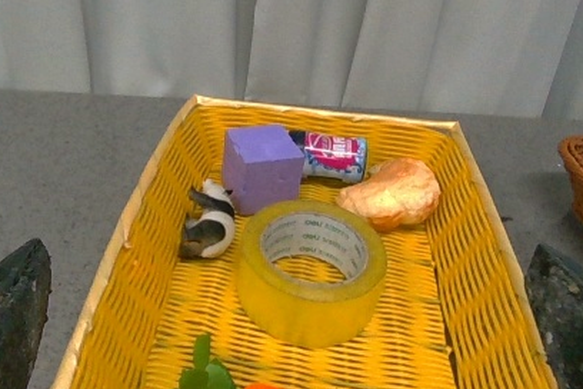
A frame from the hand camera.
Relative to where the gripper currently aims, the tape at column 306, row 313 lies 4.3 cm right and 22.6 cm down.
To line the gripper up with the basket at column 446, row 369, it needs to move 14.4 cm right.
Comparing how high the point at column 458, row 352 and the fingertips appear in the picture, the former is lower.
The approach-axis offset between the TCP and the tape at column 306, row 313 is 21.0 cm.
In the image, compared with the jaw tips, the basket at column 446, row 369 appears lower.
